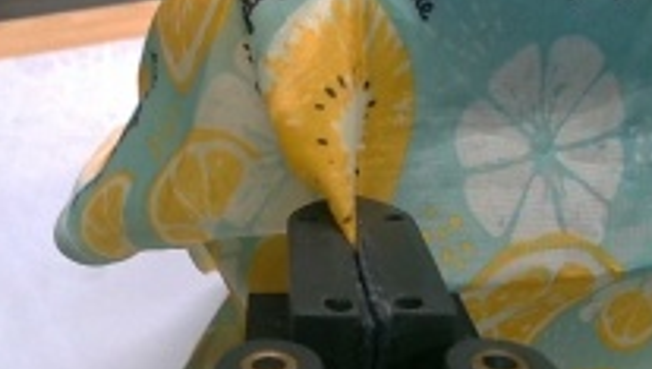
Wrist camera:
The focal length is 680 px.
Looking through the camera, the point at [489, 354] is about 7 cm away.
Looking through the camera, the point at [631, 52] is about 13 cm away.
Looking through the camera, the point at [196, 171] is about 13 cm away.
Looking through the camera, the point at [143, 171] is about 15 cm away.
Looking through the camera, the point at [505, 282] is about 14 cm away.
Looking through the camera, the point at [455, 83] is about 12 cm away.
